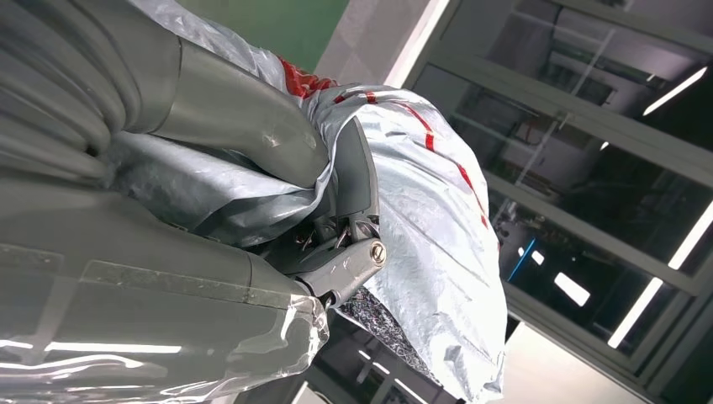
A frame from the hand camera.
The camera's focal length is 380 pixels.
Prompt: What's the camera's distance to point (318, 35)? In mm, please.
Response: 735 mm

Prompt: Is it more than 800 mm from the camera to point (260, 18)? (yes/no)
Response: no

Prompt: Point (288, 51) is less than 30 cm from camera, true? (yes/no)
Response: no

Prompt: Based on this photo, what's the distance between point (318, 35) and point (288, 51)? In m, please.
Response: 0.080 m

